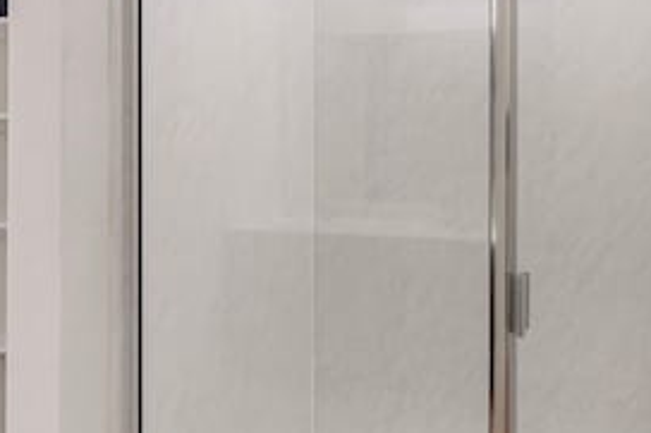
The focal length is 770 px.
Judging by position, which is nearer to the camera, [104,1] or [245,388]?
[104,1]

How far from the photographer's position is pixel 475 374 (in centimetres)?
154

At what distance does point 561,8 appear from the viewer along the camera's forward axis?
1.49 metres

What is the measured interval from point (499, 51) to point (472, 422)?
758mm

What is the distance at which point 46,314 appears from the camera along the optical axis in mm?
1498

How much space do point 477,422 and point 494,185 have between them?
0.51 meters

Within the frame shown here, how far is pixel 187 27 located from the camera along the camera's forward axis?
5.40 feet

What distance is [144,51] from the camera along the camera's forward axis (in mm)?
1593

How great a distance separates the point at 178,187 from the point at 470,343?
0.69 meters

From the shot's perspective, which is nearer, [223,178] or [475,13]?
[475,13]

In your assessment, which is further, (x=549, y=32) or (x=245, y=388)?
(x=245, y=388)

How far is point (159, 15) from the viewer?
1604mm

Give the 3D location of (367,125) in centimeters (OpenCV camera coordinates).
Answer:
(9, -20, 166)

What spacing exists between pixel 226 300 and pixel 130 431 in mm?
319

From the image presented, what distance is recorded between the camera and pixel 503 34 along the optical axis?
1355mm

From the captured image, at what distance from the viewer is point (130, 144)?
160cm

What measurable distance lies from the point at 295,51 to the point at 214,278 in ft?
1.74

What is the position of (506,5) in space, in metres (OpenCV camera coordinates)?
(0.33, -0.39, 1.36)

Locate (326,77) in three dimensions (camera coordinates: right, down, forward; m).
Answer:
(0.01, -0.31, 1.68)

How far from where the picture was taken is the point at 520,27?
1384 millimetres

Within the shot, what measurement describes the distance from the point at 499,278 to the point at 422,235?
25 cm
